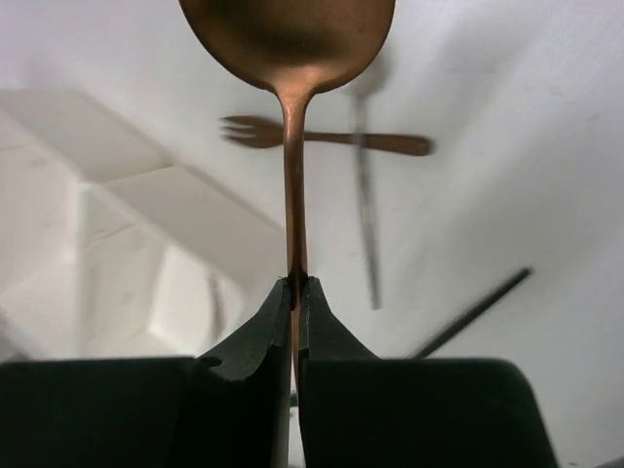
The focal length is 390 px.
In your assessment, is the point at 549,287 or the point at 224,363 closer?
the point at 224,363

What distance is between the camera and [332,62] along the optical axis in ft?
0.41

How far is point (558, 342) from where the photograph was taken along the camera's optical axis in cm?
25.5

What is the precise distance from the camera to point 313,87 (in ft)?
0.41

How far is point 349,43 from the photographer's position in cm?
12.2

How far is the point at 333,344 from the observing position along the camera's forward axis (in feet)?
0.27

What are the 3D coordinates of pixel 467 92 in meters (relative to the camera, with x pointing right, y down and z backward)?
(0.087, -0.082, -0.217)

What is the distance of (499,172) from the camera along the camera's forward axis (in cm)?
22.7

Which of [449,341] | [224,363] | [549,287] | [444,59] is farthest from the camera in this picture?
[449,341]

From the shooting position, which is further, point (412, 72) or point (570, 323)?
point (570, 323)

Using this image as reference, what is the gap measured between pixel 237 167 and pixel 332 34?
0.20 metres

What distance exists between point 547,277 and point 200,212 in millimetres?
242

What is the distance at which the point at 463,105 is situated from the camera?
0.22m

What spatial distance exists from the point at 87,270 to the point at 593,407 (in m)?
0.40

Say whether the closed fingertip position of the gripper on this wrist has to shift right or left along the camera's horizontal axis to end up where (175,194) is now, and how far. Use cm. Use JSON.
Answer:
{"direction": "left", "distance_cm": 10.1}

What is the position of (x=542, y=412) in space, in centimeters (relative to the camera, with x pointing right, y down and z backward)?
(17.0, 13.1, -28.3)

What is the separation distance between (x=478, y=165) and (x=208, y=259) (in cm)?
17.9

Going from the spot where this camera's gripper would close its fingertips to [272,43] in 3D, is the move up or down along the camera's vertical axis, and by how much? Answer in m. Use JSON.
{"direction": "up", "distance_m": 0.081}

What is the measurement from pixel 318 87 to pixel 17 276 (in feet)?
1.59

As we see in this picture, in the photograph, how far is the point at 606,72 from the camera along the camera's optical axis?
0.615 ft

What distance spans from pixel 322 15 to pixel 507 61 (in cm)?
13.4

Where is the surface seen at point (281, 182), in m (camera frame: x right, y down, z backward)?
(-0.025, -0.042, -0.298)

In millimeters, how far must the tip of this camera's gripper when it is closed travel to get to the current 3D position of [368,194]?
138

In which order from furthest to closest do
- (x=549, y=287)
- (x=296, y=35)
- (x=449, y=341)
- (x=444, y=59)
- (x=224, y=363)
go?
(x=449, y=341), (x=549, y=287), (x=444, y=59), (x=296, y=35), (x=224, y=363)

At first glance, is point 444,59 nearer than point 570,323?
Yes

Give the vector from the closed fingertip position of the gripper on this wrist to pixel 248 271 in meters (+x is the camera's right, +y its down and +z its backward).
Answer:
(-0.039, 0.004, -0.113)

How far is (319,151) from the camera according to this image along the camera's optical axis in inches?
10.75
